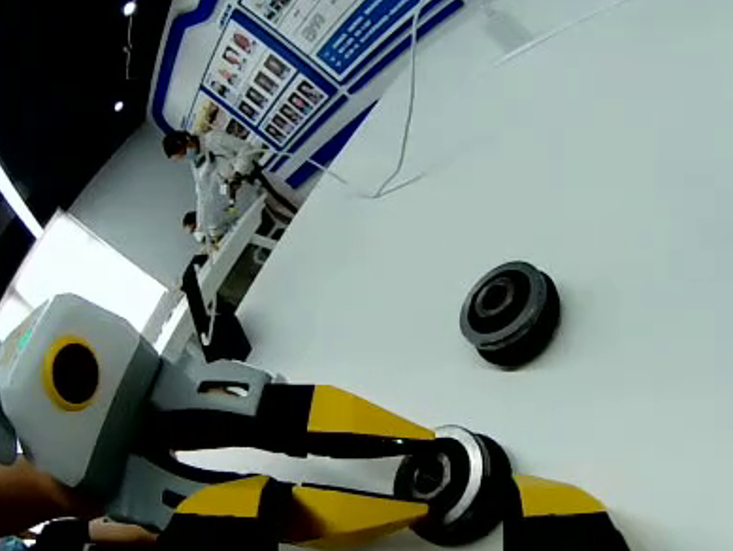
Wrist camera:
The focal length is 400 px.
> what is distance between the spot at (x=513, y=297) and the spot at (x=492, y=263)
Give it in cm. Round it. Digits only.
6
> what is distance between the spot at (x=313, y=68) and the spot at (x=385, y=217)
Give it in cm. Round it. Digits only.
279
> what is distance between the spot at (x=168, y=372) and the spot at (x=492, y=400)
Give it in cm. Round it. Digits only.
14
